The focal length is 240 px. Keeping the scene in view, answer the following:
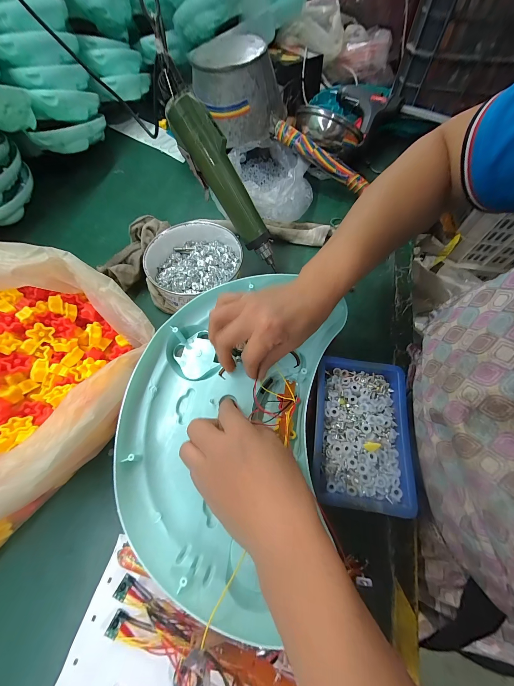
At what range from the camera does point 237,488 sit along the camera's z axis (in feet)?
0.583

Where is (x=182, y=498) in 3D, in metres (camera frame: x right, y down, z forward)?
(-0.075, 0.158, 0.247)

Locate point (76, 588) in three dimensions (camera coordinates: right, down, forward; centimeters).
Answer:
(-17.4, 23.7, 23.6)

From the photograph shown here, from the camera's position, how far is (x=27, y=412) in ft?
0.891

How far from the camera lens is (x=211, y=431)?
22.4 cm

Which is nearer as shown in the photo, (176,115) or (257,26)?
(176,115)

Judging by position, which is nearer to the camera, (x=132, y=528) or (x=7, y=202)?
(x=132, y=528)

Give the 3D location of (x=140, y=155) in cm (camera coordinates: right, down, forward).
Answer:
(-24.9, -40.1, 52.2)

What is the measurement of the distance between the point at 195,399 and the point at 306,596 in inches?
7.71

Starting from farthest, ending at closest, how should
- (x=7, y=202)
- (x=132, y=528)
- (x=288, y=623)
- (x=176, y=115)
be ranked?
1. (x=7, y=202)
2. (x=176, y=115)
3. (x=132, y=528)
4. (x=288, y=623)

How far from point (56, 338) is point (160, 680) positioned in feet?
1.151

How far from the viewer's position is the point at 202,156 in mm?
307

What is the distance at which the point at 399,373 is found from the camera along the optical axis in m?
0.273

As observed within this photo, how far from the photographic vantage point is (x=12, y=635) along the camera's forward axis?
0.732 feet

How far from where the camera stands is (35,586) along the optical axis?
239 mm

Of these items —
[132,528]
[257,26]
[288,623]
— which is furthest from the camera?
[257,26]

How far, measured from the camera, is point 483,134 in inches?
8.45

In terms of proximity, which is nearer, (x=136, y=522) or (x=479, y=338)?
(x=479, y=338)

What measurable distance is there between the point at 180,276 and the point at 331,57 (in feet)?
2.045

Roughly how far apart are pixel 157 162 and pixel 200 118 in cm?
29.7

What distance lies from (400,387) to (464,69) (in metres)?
0.545

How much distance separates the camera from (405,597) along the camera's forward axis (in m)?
0.232

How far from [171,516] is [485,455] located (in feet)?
0.855
